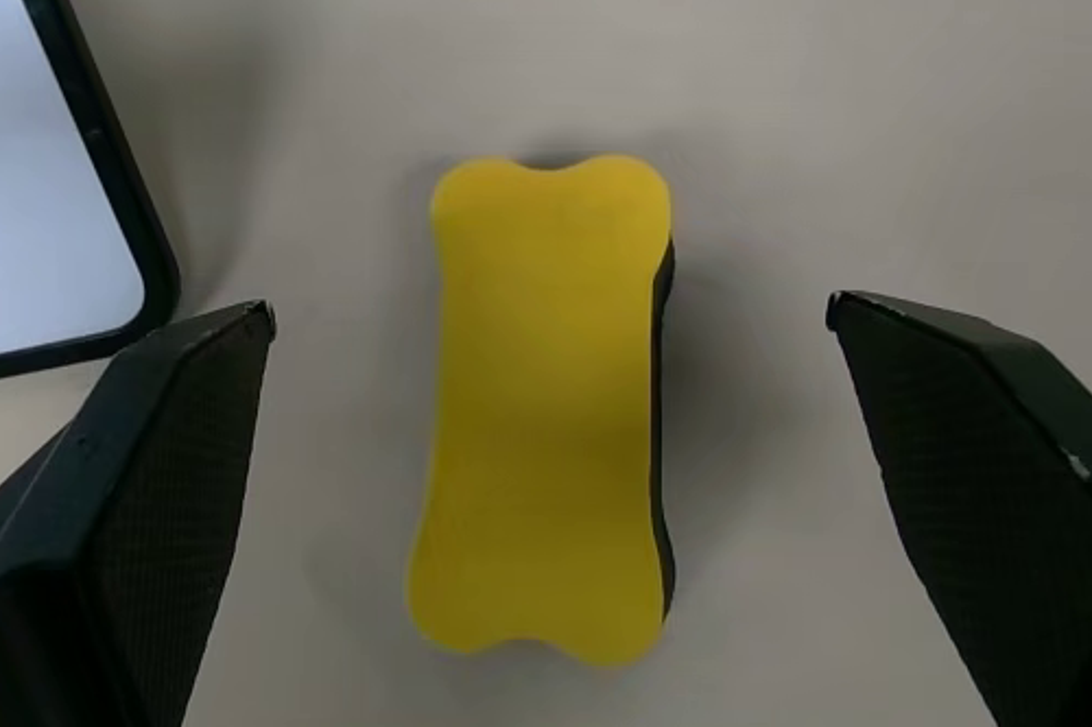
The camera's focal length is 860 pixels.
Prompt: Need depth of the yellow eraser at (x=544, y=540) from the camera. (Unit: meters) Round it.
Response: Around 0.11 m.

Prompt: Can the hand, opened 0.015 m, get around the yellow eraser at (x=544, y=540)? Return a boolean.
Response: False

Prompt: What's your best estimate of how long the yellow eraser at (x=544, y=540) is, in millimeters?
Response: About 63 mm, I think.

